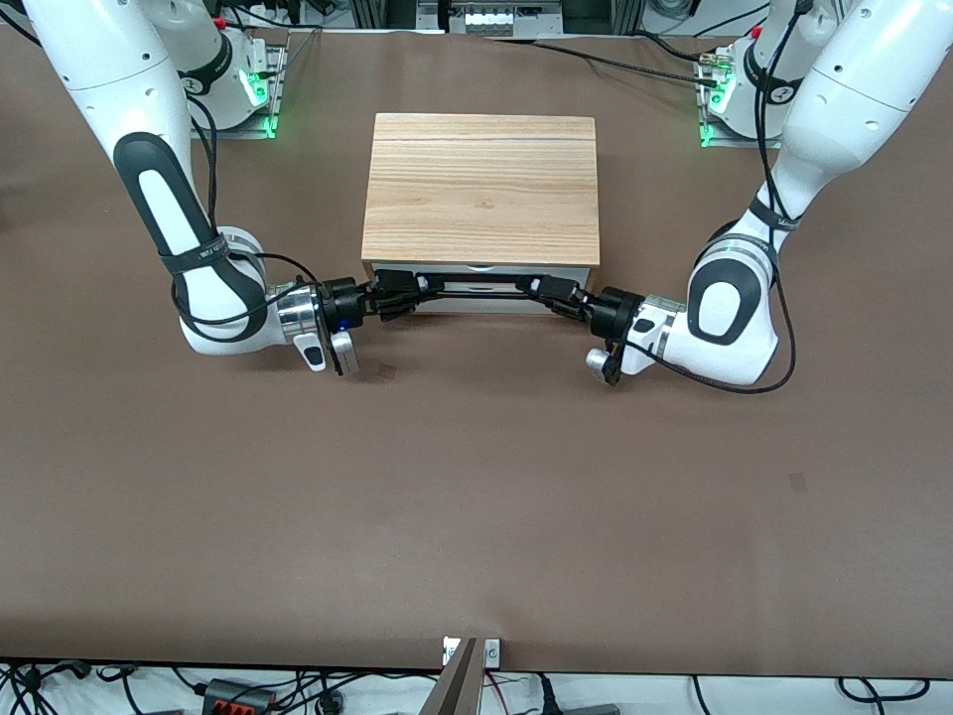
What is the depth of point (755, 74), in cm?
114.9
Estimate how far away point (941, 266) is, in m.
1.172
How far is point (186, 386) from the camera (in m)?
1.103
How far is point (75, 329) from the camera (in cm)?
113.9
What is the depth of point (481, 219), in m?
0.961
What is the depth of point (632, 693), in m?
0.953
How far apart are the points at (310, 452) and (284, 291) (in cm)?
29.6
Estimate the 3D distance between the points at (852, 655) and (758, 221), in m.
0.661
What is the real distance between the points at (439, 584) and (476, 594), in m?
0.060
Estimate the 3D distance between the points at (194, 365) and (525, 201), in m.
0.632
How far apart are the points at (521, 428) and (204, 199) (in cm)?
73.9
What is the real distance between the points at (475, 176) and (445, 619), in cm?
67.3
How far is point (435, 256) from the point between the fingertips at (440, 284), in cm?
5.0
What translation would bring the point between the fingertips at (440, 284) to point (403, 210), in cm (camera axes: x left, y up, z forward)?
5.4, 10.9, -1.3
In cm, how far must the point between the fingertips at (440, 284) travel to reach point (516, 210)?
15.9
